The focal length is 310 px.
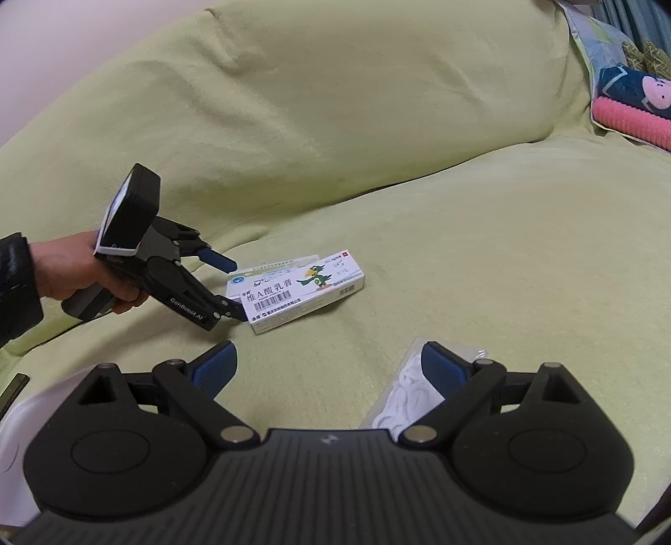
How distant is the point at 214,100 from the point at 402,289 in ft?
1.387

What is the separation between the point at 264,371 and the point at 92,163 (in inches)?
18.36

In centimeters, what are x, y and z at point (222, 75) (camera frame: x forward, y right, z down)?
(44.2, -17.9, -33.2)

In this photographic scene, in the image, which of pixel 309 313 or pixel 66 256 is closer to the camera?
pixel 66 256

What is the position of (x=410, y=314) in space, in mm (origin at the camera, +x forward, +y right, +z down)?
(269, 73, 39)

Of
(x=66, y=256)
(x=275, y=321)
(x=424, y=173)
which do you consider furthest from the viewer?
(x=424, y=173)

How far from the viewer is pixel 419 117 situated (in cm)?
51.5

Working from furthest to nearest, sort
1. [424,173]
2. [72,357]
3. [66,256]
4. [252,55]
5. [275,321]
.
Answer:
[424,173], [252,55], [72,357], [275,321], [66,256]

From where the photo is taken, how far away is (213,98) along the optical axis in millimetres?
445

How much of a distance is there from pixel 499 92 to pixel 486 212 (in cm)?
37.7

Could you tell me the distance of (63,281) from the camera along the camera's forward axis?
210mm

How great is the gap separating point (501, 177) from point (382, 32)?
33.3 cm

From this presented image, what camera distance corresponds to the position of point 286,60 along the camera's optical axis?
44.1 centimetres

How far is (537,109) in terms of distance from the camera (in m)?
0.572

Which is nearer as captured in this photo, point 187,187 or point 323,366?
point 323,366

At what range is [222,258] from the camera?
0.384 meters

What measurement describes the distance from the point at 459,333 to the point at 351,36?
1.657 feet

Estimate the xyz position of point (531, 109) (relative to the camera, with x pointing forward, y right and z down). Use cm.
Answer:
(56.6, 49.0, -38.5)

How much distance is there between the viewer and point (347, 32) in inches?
17.06

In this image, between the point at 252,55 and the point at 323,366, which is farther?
the point at 252,55

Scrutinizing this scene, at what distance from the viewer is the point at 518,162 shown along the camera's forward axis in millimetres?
493

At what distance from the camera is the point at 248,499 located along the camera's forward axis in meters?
0.041

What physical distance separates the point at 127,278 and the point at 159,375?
22.2 cm
